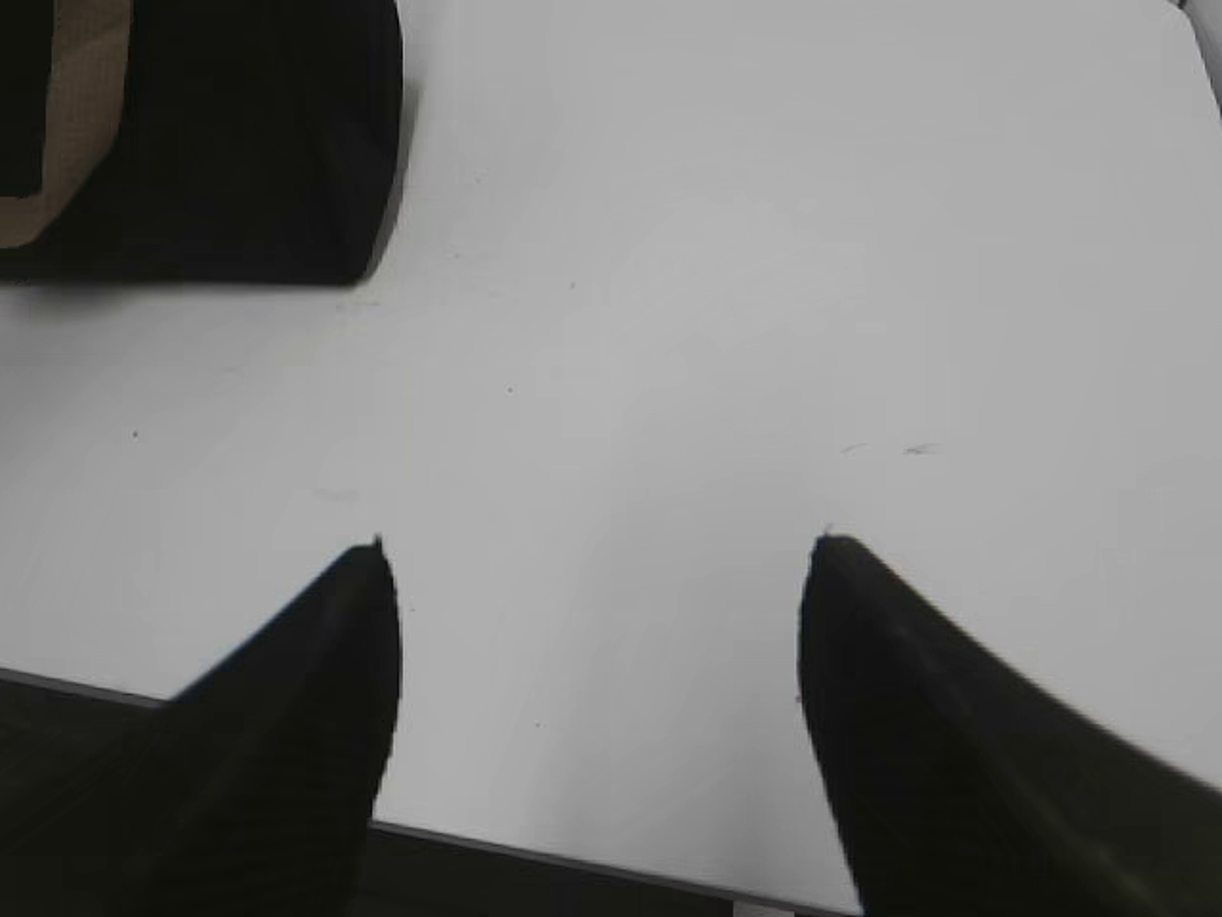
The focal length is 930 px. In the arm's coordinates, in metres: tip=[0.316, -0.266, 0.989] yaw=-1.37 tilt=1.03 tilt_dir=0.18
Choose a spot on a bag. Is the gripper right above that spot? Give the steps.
Bag: at (231, 155)
Spot straight below the gripper: (574, 895)
Gap right in the image ≈ -0.140 m
Gap up in the image ≈ 0.256 m
Image right, in the arm's axes = (cos(yaw), sin(yaw)) = (cos(-1.37), sin(-1.37)) = (0.199, -0.980)
Image up, in the arm's axes = (-sin(yaw), cos(yaw)) = (0.980, 0.199)
Move = gap right · image right + gap up · image up = -0.140 · (0.199, -0.980) + 0.256 · (0.980, 0.199) = (0.223, 0.188) m
Goal = tip + move = (0.316, -0.266) + (0.223, 0.188) = (0.539, -0.078) m
Distance to move = √(0.223² + 0.188²) = 0.292 m
Lined up (within 0.02 m)? 0.292 ≥ 0.02, so no
